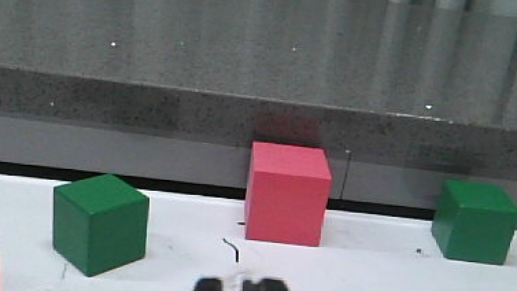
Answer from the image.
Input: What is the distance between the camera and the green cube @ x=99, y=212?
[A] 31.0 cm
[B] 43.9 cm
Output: B
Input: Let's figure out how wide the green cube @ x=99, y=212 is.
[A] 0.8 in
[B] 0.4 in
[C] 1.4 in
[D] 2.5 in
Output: D
